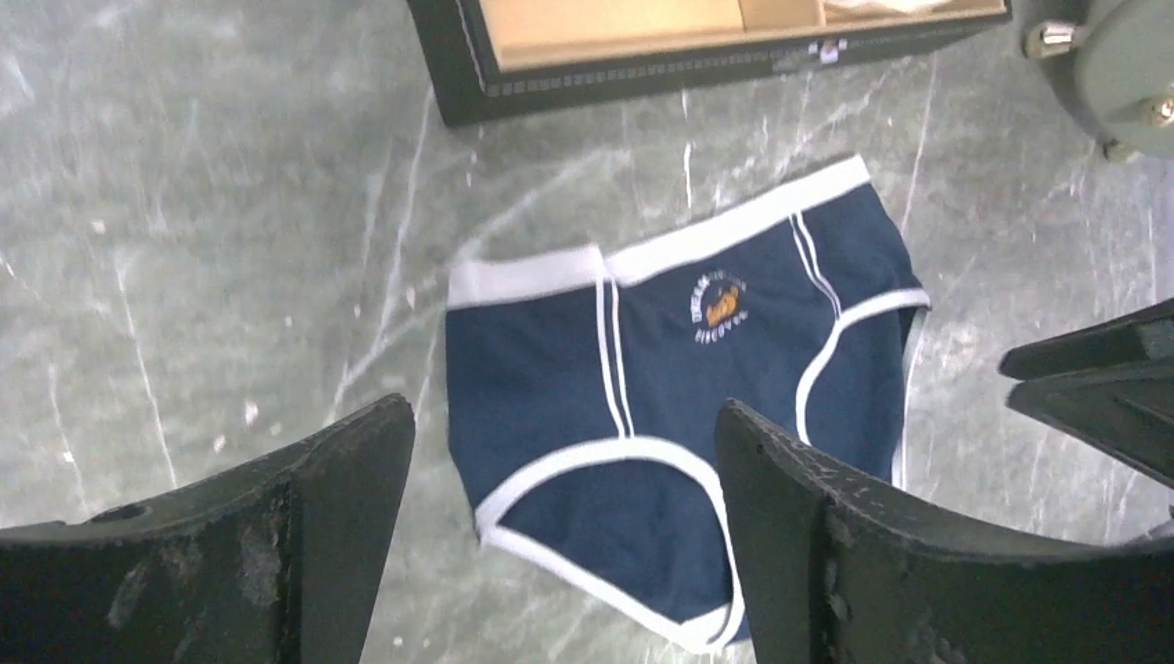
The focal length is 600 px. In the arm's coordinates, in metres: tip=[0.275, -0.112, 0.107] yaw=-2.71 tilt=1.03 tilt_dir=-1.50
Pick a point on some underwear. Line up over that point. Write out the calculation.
Underwear: pixel (760, 307)
Where the gripper would land: (446, 388)
Error right in the image ≈ 0.162 m
Error up in the image ≈ 0.040 m
Image right, in the arm's axes = (cos(yaw), sin(yaw)) = (cos(-2.71), sin(-2.71)) = (-0.908, -0.418)
Image up, in the arm's axes = (-sin(yaw), cos(yaw)) = (0.418, -0.908)
Move = error right × image right + error up × image up = 0.162 × (-0.908, -0.418) + 0.040 × (0.418, -0.908) = (-0.130, -0.104) m
Target = tip + move = (0.275, -0.112) + (-0.130, -0.104) = (0.145, -0.216) m
Distance to move = √((-0.130)² + (-0.104)²) = 0.166 m
Already lined up (within 0.02 m)? 0.166 ≥ 0.02, so no
